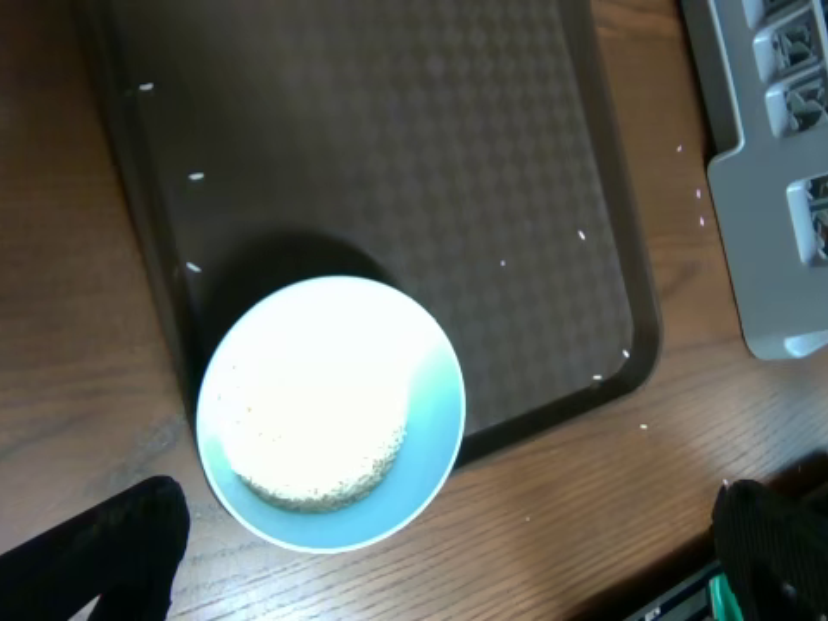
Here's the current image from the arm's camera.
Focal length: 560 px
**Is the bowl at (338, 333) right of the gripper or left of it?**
Left

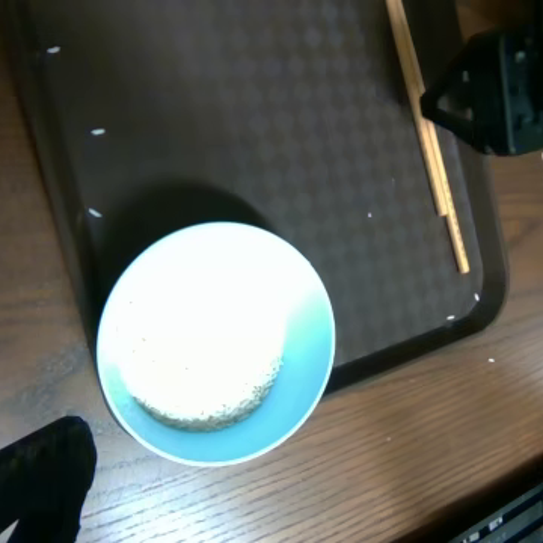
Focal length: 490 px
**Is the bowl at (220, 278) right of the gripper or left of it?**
Left

